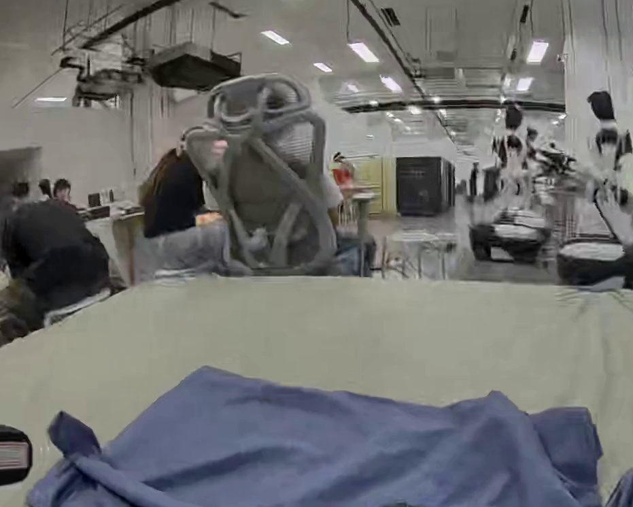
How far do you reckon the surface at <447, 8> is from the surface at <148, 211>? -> The surface at <447, 8> and the surface at <148, 211> are 696.1 cm apart.
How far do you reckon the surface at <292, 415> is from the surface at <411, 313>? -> The surface at <292, 415> and the surface at <411, 313> are 41.4 cm apart.
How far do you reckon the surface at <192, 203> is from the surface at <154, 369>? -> The surface at <192, 203> and the surface at <154, 369> are 134.2 cm apart.
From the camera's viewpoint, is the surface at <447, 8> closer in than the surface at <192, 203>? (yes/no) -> no
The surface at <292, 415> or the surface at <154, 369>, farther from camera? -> Measured from the camera, the farther of the surface at <292, 415> and the surface at <154, 369> is the surface at <154, 369>.
